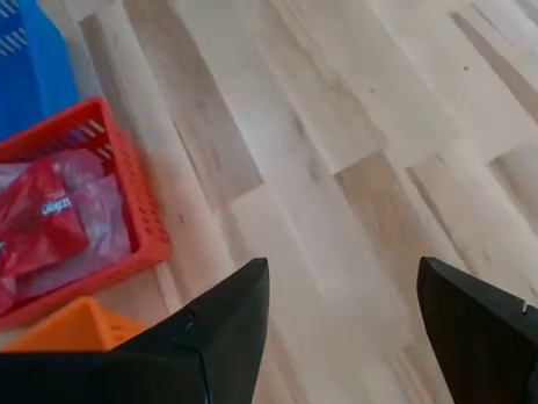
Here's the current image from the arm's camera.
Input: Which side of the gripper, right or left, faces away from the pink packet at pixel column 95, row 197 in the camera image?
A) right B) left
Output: A
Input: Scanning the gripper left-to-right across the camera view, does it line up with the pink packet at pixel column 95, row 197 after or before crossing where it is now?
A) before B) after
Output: A
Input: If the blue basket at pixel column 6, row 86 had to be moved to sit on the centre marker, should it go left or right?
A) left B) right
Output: B
